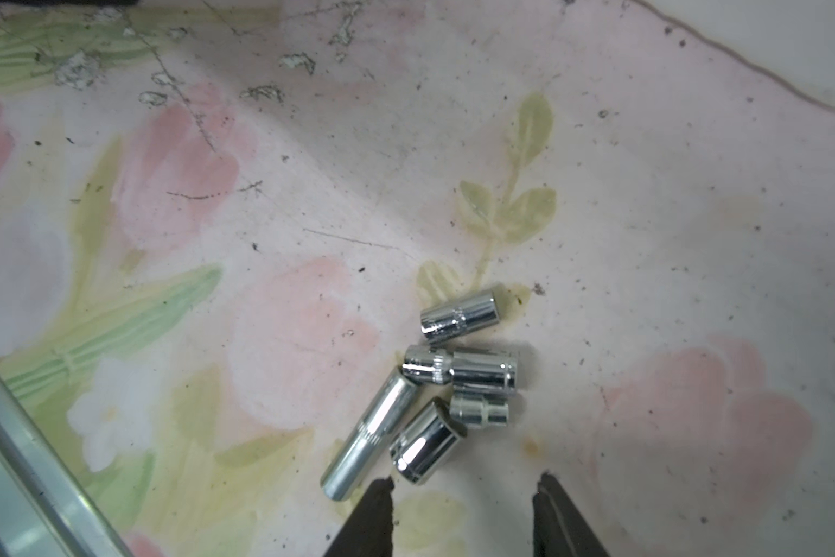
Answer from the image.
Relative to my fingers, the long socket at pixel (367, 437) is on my left.
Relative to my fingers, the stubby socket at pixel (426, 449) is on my left.
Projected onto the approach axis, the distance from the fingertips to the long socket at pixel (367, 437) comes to 1 inch.
